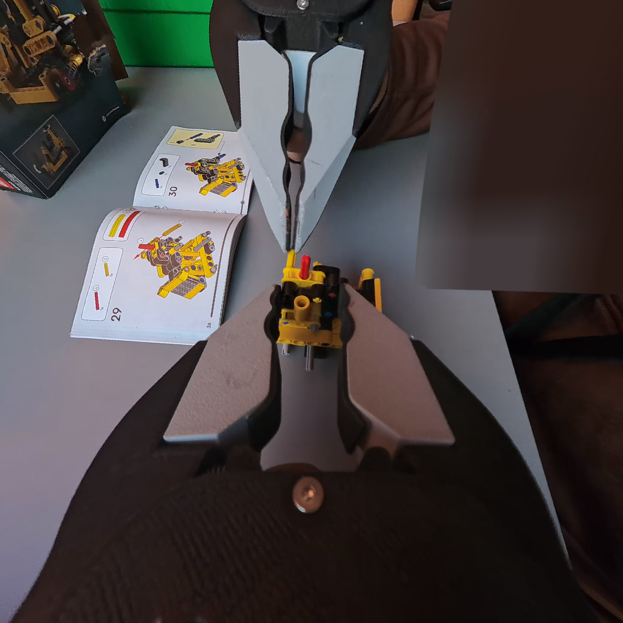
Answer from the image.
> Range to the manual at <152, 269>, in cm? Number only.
18.7
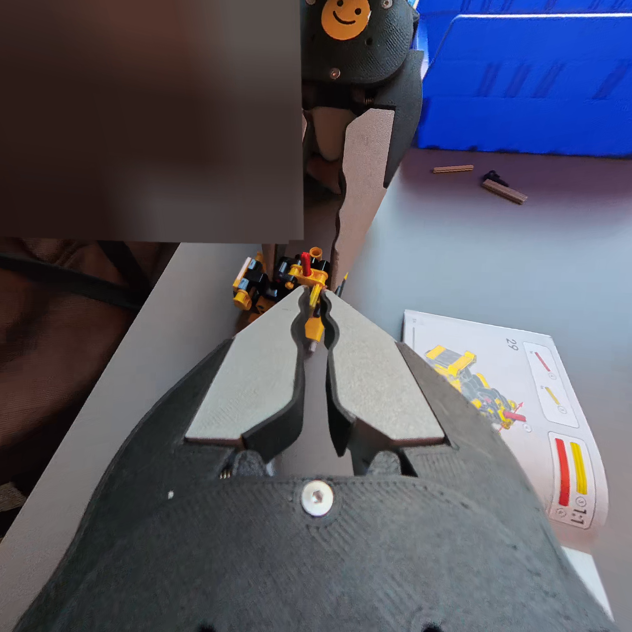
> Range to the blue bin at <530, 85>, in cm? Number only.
22.1
